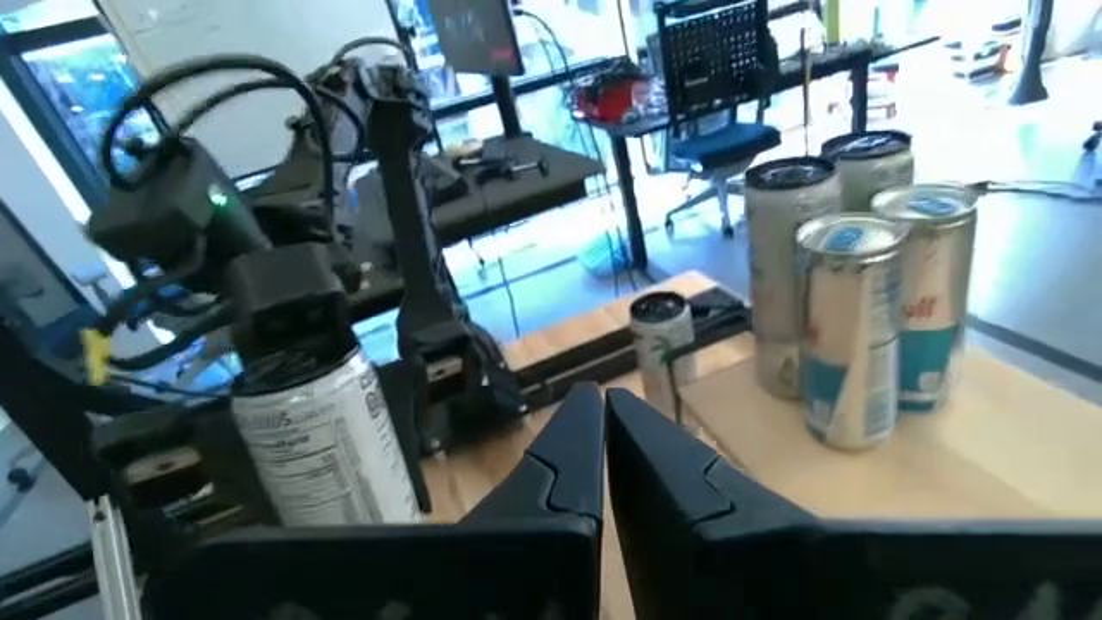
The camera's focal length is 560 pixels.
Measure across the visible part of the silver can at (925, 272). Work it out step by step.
True size ≈ 13.8 cm
Endpoints: (925, 185), (925, 410)
Size in the image = 410 - 185 = 225 px
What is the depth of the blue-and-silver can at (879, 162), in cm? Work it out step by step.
True size ≈ 4.2 cm
Endpoints: (841, 178), (909, 150)
Size in the image = √((909 - 841)² + (178 - 150)²) = 74 px
Depth = focal length · true size / size in the image = 560 · 4.2 / 74 = 31.8 cm
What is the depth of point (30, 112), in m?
2.71
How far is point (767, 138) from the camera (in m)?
2.87
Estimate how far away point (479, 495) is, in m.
0.58
